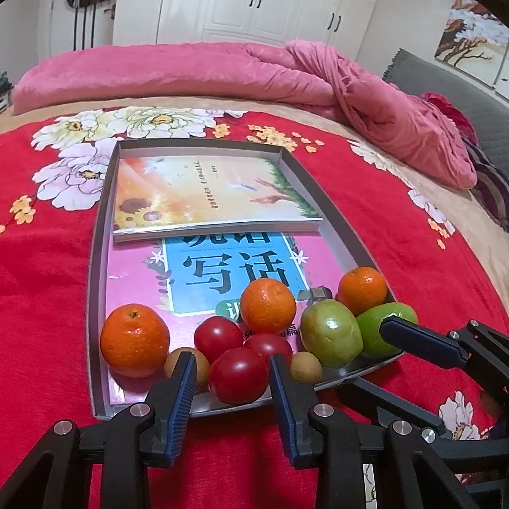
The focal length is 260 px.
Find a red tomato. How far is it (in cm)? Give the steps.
Location: (239, 376)
Edge pixels: (238, 347), (238, 404)
Size in the image = 404 − 347 = 57 px
Real size ≈ 2.9 cm
Depth = focal length × real size ÷ size in the image = 260 × 2.9 ÷ 57 = 13.2 cm
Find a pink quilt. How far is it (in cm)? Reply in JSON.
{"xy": [303, 74], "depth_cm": 55.2}
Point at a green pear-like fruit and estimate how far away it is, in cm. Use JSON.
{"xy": [329, 330], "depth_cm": 15.5}
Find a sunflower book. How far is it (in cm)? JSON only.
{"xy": [165, 195], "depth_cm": 23.8}
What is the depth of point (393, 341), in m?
0.136
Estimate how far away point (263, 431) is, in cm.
14.7
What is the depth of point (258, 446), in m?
0.142
